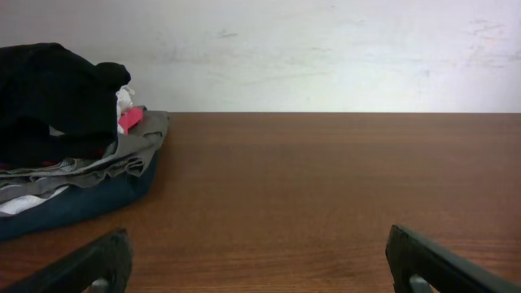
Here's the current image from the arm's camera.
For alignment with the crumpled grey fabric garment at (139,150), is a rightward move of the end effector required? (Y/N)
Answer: N
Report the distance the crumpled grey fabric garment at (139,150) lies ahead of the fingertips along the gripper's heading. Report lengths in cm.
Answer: 23.4
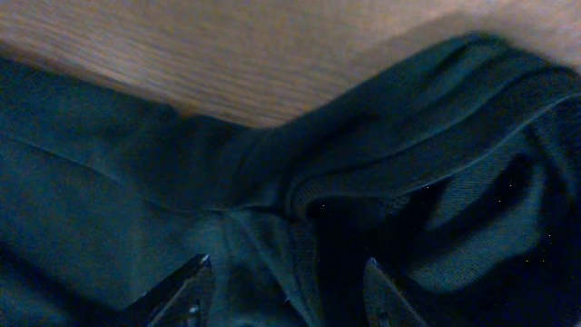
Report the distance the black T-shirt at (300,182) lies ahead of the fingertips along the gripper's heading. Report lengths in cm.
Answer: 3.1
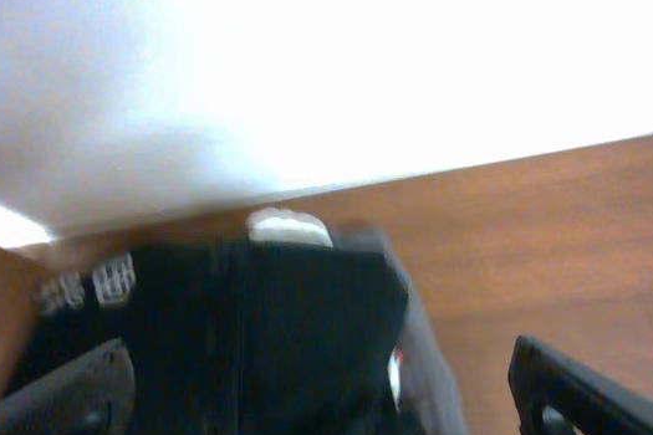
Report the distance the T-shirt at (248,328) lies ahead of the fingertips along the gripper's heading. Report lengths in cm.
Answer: 12.4
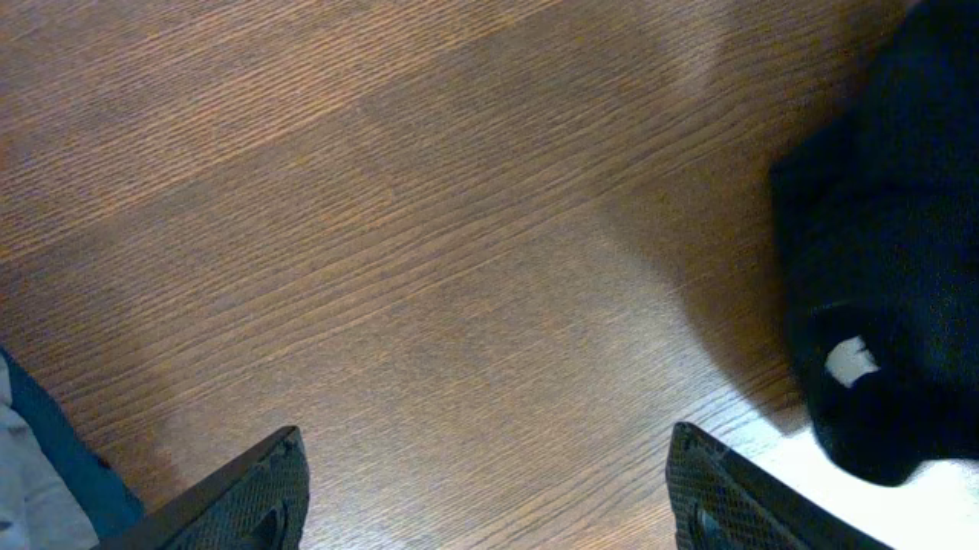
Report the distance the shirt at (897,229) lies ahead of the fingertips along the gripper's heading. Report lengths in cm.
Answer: 15.9
